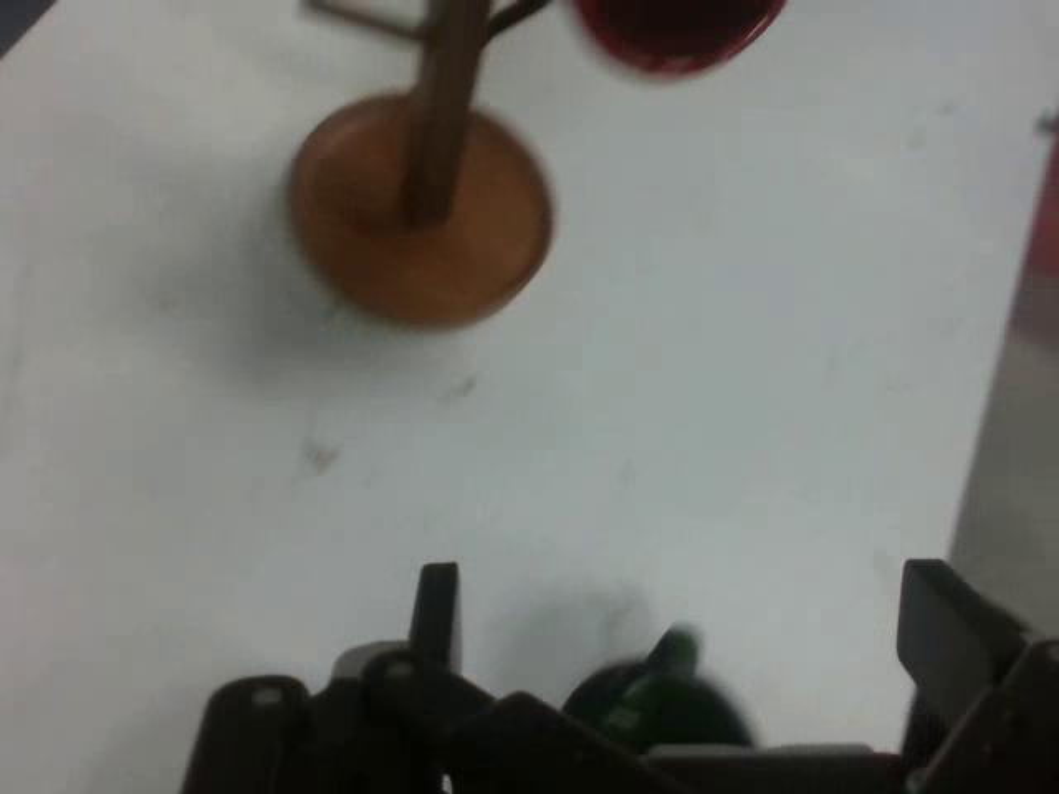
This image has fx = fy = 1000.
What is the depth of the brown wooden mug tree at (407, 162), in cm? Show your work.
Real size ≈ 13.7 cm
Endpoints: (295, 162), (533, 162)
Apparent size = 533 − 295 = 238 px
Depth = focal length × real size ÷ apparent size = 1000 × 13.7 ÷ 238 = 57.6 cm
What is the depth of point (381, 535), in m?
0.495
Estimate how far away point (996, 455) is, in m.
1.352
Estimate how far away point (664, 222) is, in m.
0.610
